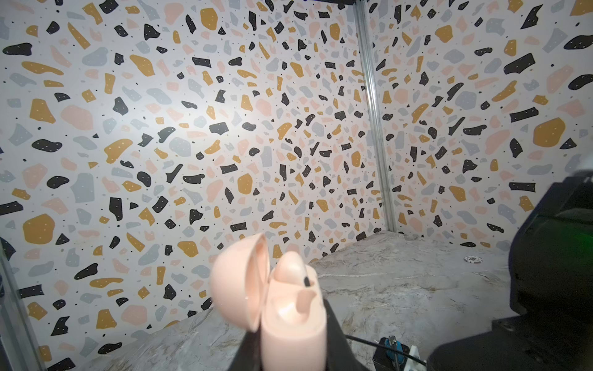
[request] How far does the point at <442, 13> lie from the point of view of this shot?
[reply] 0.674 meters
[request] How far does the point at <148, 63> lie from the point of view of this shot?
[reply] 0.578 meters
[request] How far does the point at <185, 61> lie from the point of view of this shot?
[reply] 0.617 meters
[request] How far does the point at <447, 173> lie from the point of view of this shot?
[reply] 0.751 meters
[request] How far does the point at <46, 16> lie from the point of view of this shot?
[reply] 0.486 meters
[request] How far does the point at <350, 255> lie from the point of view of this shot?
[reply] 0.782 meters
